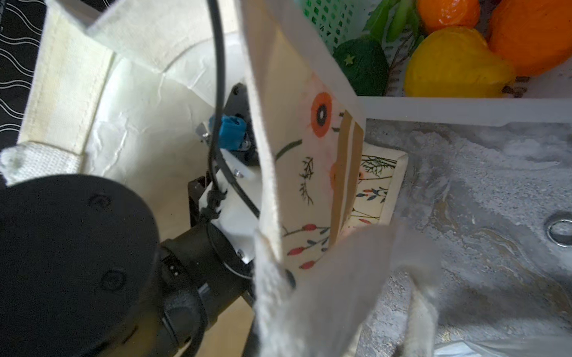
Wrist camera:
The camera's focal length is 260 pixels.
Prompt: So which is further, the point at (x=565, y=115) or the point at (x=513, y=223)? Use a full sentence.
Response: Between the point at (x=565, y=115) and the point at (x=513, y=223), the more distant from the lens is the point at (x=513, y=223).

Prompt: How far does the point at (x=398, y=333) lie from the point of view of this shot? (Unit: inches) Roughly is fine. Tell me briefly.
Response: The scene depth at the point at (x=398, y=333) is 11 inches.

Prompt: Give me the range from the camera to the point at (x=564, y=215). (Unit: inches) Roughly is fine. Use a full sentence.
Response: From where the picture was taken, the point at (x=564, y=215) is about 9 inches away.

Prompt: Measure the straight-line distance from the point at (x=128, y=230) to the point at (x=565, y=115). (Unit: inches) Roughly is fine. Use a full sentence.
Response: The segment joining the point at (x=128, y=230) and the point at (x=565, y=115) has a length of 9 inches.

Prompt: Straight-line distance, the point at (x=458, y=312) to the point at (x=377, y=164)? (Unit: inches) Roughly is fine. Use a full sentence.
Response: The point at (x=458, y=312) and the point at (x=377, y=164) are 6 inches apart.

